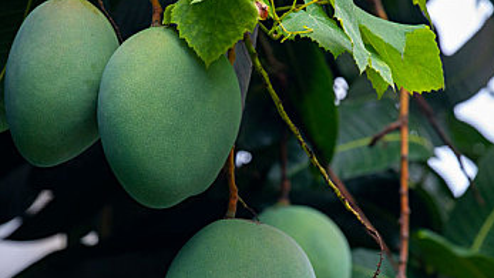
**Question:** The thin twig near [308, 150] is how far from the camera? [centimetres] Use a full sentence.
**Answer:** The distance from the camera to the thin twig near [308, 150] comes out to 68.8 centimetres.

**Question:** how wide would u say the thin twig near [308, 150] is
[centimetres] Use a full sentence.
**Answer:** The thin twig near [308, 150] is roughly 0.4 centimetres across.

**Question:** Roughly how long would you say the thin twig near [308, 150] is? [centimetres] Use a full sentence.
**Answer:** The estimated length of the thin twig near [308, 150] is 15.1 centimetres.

